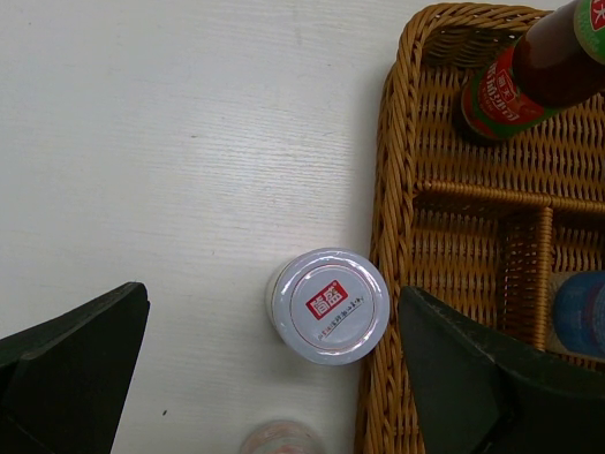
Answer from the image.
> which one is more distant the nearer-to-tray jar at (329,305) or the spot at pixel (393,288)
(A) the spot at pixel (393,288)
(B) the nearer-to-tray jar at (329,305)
(A)
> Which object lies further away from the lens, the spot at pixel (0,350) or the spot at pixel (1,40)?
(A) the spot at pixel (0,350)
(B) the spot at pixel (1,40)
(B)
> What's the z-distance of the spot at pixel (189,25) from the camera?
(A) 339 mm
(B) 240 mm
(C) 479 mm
(A)
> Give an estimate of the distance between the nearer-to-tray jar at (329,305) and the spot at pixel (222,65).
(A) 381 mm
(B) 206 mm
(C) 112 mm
(B)
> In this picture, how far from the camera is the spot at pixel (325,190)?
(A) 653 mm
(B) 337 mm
(B)
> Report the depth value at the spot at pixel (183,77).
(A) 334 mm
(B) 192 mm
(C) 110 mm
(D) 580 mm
(A)
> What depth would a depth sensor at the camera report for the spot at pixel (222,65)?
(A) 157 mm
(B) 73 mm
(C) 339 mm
(C)
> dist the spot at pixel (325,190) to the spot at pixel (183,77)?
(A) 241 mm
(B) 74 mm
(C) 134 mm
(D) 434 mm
(C)
